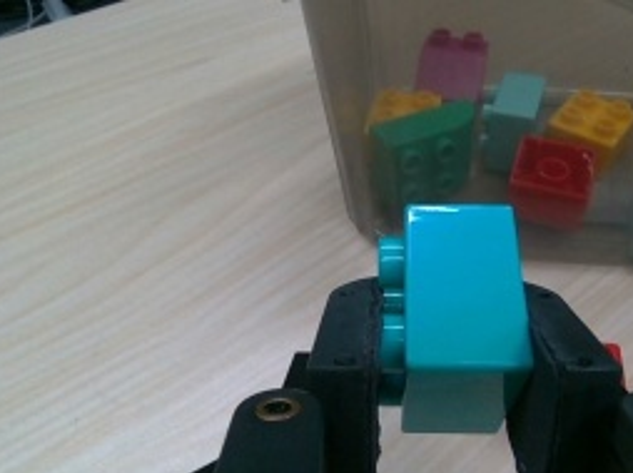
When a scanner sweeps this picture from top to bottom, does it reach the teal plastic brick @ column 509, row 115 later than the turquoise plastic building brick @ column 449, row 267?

No

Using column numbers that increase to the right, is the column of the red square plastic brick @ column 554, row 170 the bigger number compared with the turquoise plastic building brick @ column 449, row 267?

Yes

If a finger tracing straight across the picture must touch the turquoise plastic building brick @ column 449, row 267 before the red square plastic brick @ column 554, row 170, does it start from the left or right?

Left

